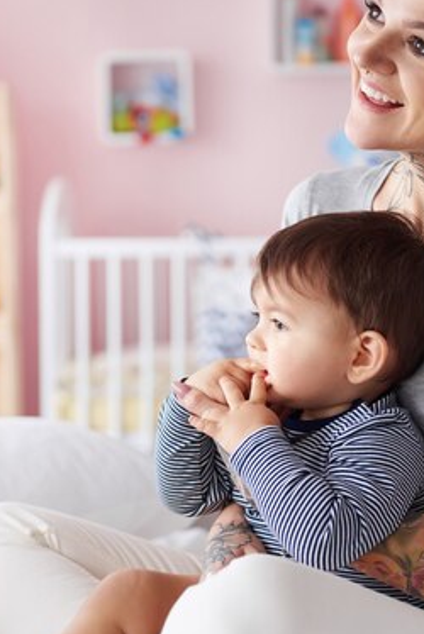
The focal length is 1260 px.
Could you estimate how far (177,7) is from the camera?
4.06m

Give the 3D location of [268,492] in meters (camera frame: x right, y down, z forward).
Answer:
(0.05, 0.15, 1.12)

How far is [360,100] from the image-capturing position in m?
1.30

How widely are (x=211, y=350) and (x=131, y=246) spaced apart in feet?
1.82

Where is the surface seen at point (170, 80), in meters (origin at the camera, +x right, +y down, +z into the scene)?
(-0.13, -0.76, 4.06)

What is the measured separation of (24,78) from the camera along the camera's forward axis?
4081 mm

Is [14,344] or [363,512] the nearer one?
[363,512]

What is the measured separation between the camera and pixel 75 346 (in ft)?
13.1

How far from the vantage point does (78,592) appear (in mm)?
1318

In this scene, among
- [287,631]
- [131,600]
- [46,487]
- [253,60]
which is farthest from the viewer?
[253,60]

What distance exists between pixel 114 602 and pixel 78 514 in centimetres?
51

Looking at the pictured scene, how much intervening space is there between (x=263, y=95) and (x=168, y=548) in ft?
9.19

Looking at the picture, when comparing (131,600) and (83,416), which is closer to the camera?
(131,600)

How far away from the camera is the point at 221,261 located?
3.95 metres

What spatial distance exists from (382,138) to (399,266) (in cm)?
14

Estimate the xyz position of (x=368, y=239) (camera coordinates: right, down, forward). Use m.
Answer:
(0.15, -0.08, 1.24)

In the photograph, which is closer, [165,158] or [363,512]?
[363,512]

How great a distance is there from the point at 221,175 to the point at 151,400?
3.52 ft

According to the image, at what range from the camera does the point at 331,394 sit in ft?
4.13

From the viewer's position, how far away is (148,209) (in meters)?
4.15

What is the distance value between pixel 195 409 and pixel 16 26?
10.0ft

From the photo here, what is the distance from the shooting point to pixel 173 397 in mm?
1308

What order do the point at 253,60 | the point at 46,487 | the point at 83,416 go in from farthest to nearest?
1. the point at 253,60
2. the point at 83,416
3. the point at 46,487
